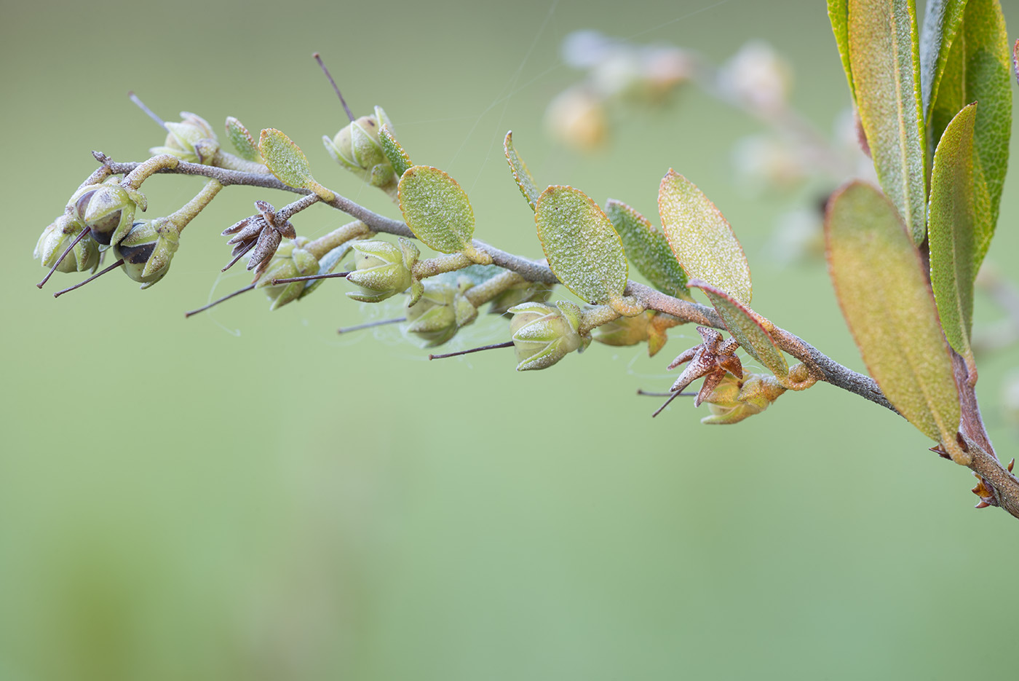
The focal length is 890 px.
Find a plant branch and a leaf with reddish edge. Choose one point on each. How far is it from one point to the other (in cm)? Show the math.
Plant branch: at (545, 274), depth ≈ 6.7 cm
Leaf with reddish edge: at (891, 310), depth ≈ 5.1 cm
Gap in the image plane ≈ 2.0 cm
Depth gap = 6.7 - 5.1 = 1.6 cm
Straight-line distance = √(gap in the image plane² + depth gap²) = √(2.0² + 1.6²) = 2.6 cm
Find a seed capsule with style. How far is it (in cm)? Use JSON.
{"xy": [149, 250], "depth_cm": 6.5}
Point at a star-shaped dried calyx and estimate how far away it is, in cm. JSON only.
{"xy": [707, 363], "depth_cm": 6.1}
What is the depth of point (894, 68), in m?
0.067
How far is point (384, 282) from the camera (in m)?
0.064
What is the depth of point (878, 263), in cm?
5.0
